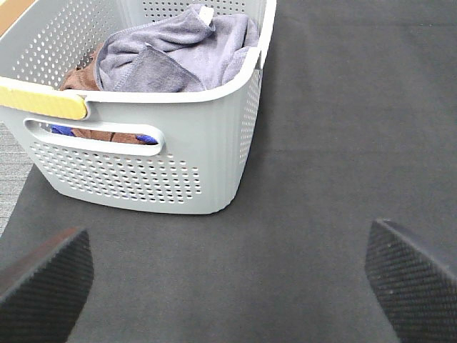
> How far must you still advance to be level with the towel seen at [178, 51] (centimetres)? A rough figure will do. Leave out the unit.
42
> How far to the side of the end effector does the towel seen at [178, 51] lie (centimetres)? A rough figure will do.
left 6
